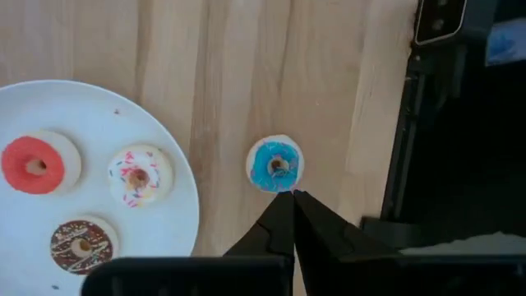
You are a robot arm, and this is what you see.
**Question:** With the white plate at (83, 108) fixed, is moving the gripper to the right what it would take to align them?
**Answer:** nope

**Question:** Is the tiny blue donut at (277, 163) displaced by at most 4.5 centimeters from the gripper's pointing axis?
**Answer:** yep

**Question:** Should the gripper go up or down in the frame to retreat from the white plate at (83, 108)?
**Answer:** down

